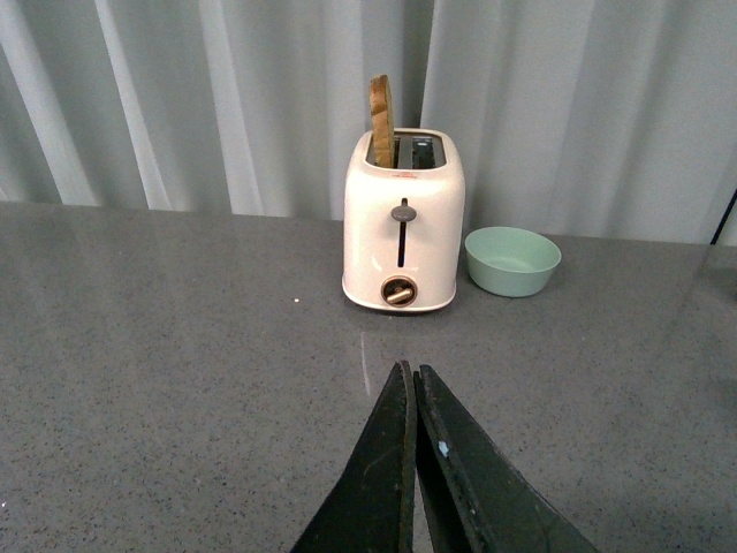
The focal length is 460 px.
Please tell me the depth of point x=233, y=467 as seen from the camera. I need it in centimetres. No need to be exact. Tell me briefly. That's 36 cm.
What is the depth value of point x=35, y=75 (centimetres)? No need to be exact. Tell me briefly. That's 66 cm.
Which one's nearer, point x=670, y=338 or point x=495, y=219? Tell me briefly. Going with point x=670, y=338.
